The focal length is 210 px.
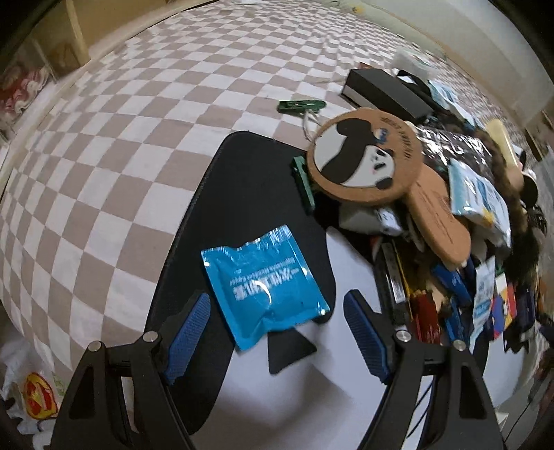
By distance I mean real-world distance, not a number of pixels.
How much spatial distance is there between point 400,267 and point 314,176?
4.28 inches

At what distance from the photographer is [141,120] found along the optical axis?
0.564 ft

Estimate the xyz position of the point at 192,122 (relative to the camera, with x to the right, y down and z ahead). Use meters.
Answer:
(-0.083, -0.116, 0.181)

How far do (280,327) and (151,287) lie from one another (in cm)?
9.1

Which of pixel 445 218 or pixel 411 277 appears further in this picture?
pixel 411 277

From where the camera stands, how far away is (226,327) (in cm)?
12.7

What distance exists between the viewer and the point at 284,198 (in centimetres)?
16.8

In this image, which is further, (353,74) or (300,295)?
(353,74)

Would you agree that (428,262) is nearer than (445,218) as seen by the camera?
No

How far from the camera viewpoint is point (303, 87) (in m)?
0.241

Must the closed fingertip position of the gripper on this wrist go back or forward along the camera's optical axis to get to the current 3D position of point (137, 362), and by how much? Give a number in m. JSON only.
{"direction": "back", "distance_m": 0.076}

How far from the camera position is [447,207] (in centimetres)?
13.7

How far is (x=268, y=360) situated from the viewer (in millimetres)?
124

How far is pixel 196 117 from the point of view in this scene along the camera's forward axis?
18.5 centimetres

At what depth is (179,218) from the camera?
0.481ft

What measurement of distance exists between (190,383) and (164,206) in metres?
0.130

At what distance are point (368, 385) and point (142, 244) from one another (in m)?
0.206

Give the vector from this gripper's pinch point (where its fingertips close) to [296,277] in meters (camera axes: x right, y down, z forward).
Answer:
(0.014, -0.009, 0.005)

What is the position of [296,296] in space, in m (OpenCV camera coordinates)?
(0.013, 0.037, 0.131)

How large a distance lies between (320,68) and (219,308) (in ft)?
1.251

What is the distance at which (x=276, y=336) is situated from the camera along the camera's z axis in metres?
0.131

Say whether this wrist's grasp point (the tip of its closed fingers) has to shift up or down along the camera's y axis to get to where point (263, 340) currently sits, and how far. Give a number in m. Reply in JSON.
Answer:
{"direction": "down", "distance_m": 0.033}

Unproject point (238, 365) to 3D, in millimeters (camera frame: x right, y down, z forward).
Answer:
(-24, 84, 119)

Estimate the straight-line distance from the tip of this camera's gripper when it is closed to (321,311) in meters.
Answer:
0.034

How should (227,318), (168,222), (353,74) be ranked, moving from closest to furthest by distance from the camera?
(227,318) < (168,222) < (353,74)

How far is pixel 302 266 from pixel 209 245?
0.065 meters

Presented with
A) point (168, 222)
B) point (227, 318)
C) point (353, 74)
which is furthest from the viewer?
point (353, 74)
